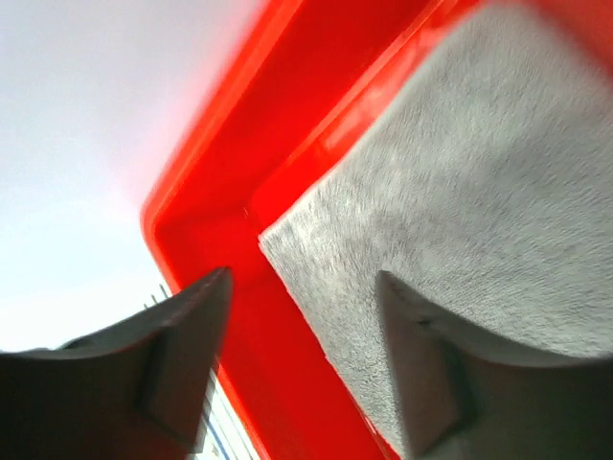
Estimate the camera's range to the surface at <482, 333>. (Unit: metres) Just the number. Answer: 0.087
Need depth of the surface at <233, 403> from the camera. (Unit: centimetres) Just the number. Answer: 22.5
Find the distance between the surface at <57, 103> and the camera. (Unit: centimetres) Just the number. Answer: 14.0
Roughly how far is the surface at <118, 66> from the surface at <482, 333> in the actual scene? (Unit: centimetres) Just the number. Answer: 15.1
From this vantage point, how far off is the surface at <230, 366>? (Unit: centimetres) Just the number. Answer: 22.6
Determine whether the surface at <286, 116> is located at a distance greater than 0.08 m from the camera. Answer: Yes
